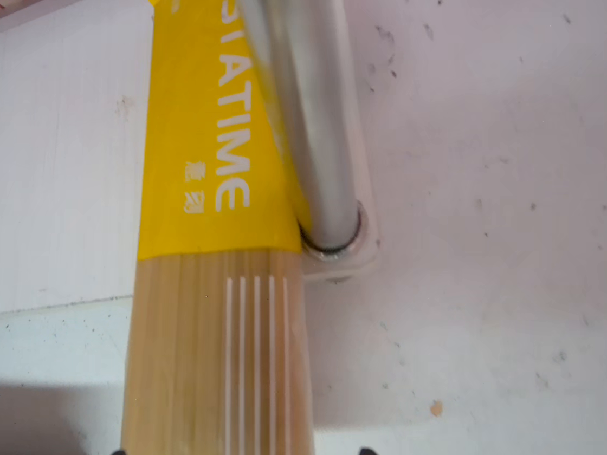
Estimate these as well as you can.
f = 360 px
From the viewpoint of this photo, pixel (155, 54) is 7.4 inches away.
Pixel (219, 284) is at a depth of 5.5 inches.
Pixel (173, 272) sits 5.7 inches from the camera.
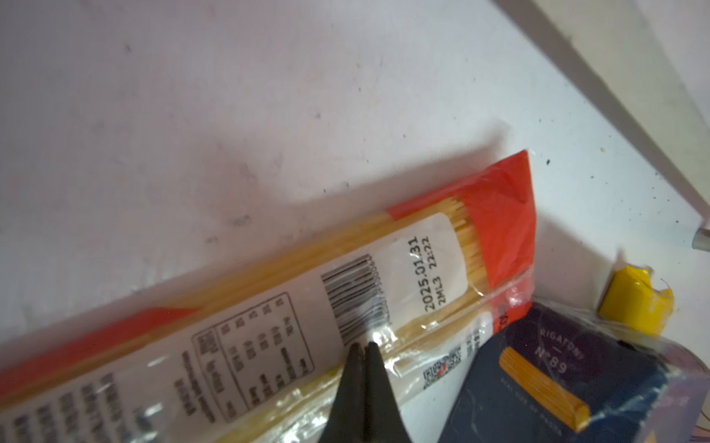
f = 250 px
From the viewpoint of this photo, pixel (494, 95) is 4.8 inches away.
Pixel (577, 422) is at a depth of 4.6 inches.
Pixel (222, 64) sits 3.1 inches from the camera.
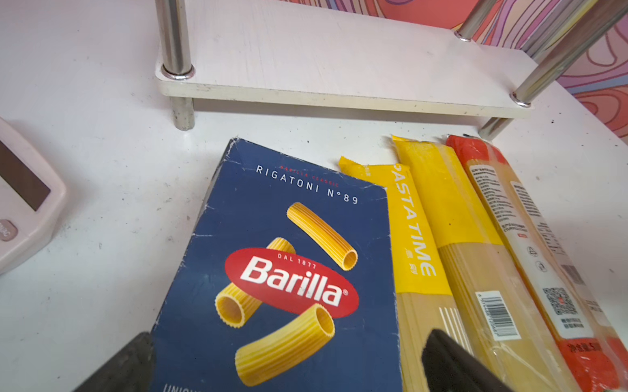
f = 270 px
From the viewpoint of this photo, pixel (178, 299) is 5.7 inches away.
Pixel (483, 354) is at a depth of 9.6 inches.
Pixel (606, 228) sits 16.8 inches from the camera.
